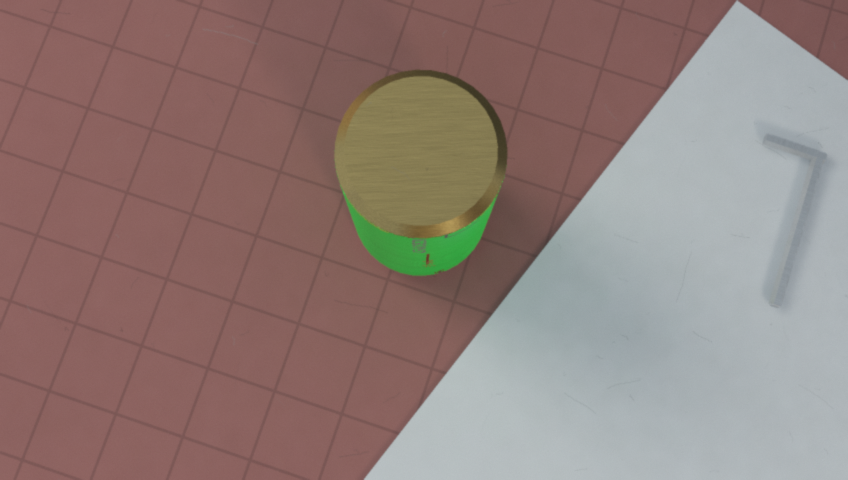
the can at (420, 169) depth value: 37 centimetres.
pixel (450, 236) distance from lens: 38 centimetres.
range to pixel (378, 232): 39 centimetres.
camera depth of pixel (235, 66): 50 centimetres.
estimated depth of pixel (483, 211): 37 centimetres.
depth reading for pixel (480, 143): 37 centimetres.
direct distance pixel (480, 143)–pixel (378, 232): 5 centimetres.
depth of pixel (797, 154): 49 centimetres.
